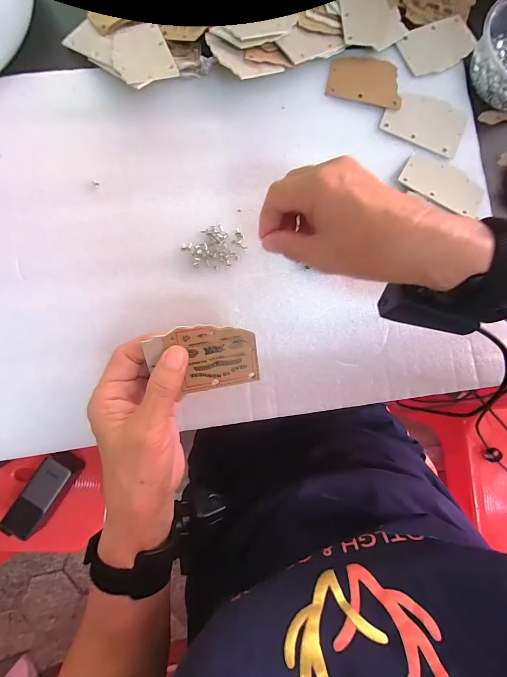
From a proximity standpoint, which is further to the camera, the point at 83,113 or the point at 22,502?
the point at 22,502

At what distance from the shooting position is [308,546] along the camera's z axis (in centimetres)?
23.3

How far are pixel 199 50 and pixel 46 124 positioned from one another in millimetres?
172

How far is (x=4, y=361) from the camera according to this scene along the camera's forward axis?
273 mm

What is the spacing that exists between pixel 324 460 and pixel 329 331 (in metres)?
0.14

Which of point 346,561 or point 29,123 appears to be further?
point 29,123

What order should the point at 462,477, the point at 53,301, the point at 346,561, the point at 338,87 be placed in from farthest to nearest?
the point at 462,477, the point at 338,87, the point at 53,301, the point at 346,561

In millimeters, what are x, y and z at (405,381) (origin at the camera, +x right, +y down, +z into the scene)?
(149, 43, 296)

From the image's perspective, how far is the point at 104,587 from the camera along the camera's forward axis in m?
0.22

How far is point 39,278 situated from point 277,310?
226mm

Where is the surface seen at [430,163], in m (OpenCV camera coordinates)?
(0.184, -0.181, 0.312)

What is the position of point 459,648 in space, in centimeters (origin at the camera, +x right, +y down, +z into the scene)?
(10.2, 15.4, 14.9)

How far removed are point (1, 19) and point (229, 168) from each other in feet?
0.79

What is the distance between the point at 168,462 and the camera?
0.22 m

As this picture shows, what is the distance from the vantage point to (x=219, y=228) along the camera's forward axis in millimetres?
297

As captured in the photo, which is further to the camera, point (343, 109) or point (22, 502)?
point (22, 502)

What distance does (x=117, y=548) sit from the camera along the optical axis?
0.21 metres

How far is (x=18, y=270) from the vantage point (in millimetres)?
277

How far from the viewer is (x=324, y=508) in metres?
0.27

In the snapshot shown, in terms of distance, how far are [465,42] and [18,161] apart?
482 millimetres

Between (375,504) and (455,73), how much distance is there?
17.86 inches

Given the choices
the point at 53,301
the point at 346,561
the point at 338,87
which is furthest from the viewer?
the point at 338,87

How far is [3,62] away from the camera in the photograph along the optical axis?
11.78 inches
